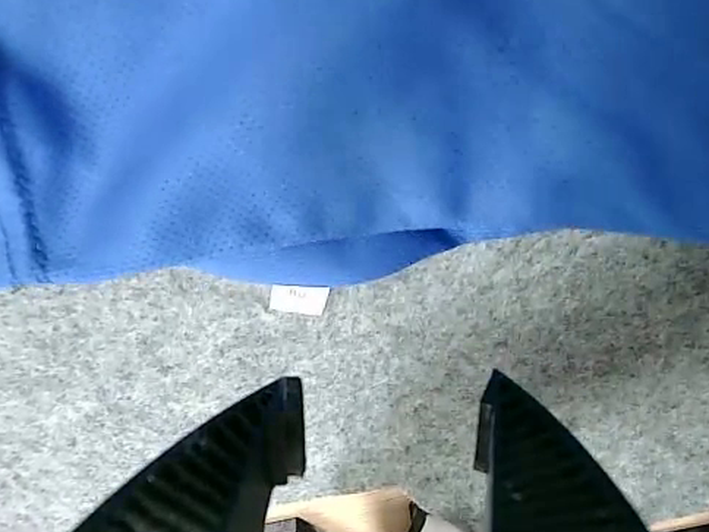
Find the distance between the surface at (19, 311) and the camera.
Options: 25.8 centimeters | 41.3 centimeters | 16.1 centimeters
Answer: 16.1 centimeters
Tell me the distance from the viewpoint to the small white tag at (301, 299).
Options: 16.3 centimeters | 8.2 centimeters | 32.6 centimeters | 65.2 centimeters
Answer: 16.3 centimeters
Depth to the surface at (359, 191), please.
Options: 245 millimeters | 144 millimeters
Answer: 144 millimeters
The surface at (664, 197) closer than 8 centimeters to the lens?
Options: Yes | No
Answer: No
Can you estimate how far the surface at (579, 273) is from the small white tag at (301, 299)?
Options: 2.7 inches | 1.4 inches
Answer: 2.7 inches
